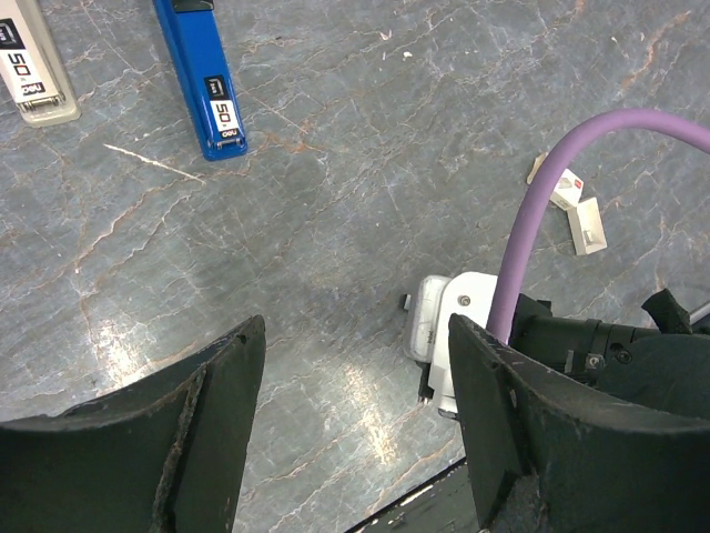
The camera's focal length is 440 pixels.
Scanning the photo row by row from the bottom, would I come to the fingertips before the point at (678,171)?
yes
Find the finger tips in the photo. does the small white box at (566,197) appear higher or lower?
higher
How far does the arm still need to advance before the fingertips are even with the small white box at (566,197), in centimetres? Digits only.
24.1
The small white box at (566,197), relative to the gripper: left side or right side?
right
